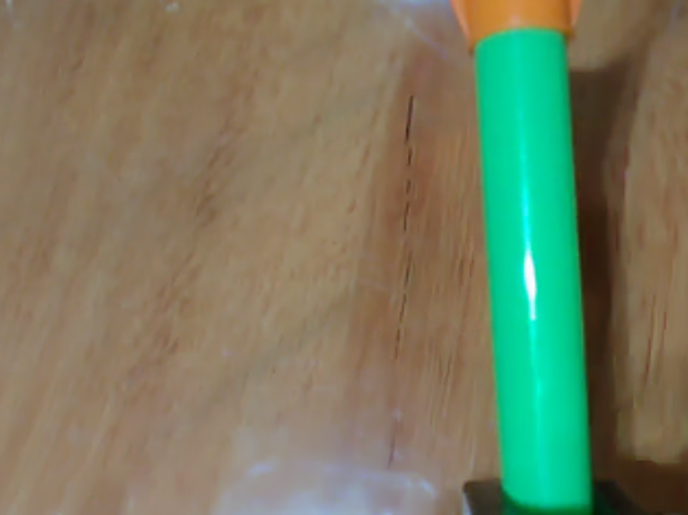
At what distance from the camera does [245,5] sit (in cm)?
35.9

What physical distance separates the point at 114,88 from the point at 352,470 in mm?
160

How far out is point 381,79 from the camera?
345 millimetres

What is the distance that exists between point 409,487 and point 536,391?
14.9 centimetres

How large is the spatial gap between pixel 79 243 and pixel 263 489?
10.7cm

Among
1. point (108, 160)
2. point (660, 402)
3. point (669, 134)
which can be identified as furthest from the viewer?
point (108, 160)

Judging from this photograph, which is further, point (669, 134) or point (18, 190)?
point (18, 190)

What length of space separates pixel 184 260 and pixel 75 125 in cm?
6.5

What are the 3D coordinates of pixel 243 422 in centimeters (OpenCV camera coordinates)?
(-3.3, 5.4, 32.1)

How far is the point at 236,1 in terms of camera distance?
360mm

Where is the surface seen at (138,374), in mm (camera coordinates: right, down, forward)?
(-68, 39, 330)

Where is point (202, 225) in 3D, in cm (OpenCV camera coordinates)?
(-4.8, -1.1, 34.1)

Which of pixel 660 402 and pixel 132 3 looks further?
pixel 132 3

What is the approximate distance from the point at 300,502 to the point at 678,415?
0.400ft

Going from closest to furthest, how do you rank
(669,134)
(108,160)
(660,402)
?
(660,402) < (669,134) < (108,160)

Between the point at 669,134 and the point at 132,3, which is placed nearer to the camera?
the point at 669,134

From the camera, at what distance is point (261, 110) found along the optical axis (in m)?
0.348

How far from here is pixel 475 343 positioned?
31.7 centimetres

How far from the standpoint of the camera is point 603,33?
13.31 inches

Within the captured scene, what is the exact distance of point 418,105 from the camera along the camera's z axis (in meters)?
0.341

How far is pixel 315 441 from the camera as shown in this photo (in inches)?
12.45

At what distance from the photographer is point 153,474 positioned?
12.63 inches

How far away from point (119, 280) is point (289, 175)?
0.068 m
